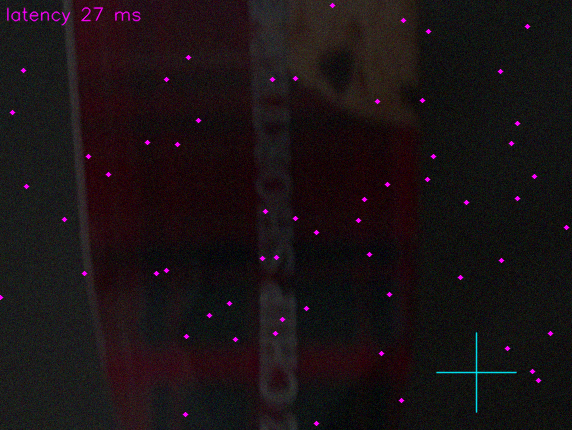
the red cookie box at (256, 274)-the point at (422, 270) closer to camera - The red cookie box at (256, 274).
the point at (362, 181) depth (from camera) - 8.0 cm.
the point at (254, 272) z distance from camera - 8.1 cm.
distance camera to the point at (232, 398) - 8.0 cm.
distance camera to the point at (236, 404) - 8.0 cm.
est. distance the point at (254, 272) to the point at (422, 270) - 12.4 cm.
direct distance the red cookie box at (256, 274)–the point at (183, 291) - 0.8 cm.
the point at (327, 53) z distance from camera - 8.0 cm.
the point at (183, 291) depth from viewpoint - 8.1 cm.
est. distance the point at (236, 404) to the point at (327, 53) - 3.7 cm.
